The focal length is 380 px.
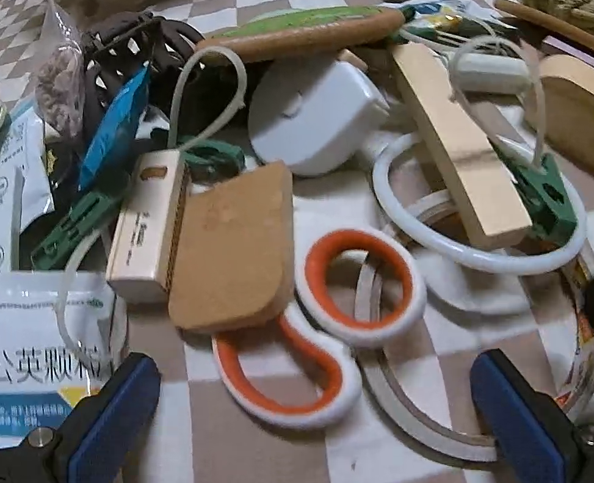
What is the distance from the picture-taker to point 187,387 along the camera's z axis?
0.348 feet

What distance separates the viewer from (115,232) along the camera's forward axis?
117 millimetres

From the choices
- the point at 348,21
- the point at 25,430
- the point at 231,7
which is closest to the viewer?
the point at 25,430

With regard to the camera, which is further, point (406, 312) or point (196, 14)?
point (196, 14)

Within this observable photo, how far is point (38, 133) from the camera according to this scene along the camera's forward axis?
0.475ft

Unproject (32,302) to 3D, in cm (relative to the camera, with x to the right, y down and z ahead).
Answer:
(-9.4, 2.1, 10.7)

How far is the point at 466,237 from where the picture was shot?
0.121m

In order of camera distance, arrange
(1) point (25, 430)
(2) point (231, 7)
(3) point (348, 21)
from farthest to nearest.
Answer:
(2) point (231, 7) > (3) point (348, 21) > (1) point (25, 430)

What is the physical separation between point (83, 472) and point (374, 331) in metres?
0.082

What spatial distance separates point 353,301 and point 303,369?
0.087ft

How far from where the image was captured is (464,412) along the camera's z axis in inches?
3.66

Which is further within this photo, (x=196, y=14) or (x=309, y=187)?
(x=196, y=14)

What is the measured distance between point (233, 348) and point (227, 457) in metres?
0.033

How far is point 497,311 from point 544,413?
46 mm

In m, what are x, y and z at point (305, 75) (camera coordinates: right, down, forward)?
(0.003, -0.063, 0.133)

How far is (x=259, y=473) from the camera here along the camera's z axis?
0.090 meters

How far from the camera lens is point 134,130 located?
0.123 m

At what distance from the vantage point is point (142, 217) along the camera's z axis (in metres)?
0.119

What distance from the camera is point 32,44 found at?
26.9 cm

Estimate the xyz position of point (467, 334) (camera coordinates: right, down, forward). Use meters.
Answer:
(0.053, 0.029, 0.106)

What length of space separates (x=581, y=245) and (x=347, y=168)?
0.092 meters

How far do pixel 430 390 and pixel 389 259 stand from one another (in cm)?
4.2

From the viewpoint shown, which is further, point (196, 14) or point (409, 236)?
point (196, 14)
